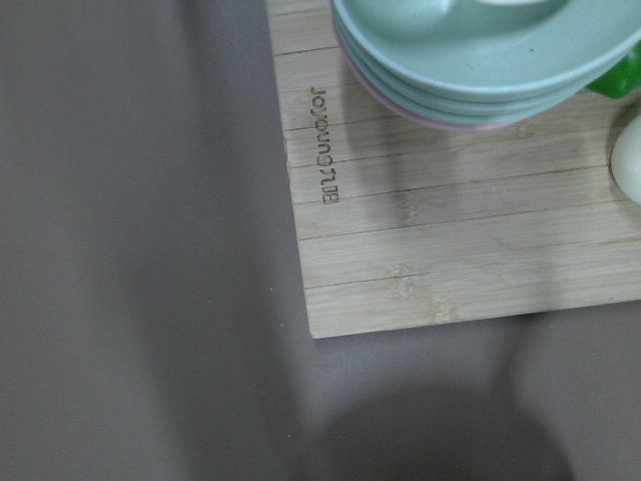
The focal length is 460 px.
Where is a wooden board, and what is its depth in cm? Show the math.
Pixel: (451, 227)
Opposite edges: (288, 169), (620, 130)
Apparent span = √((620 - 288)² + (169 - 130)²) = 334 px
Physical span ≈ 20.3 cm
Depth = focal length · physical span / apparent span = 460 · 20.3 / 334 = 28.0 cm
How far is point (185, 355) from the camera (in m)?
0.314
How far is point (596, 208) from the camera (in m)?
0.285
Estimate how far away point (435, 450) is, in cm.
31.8
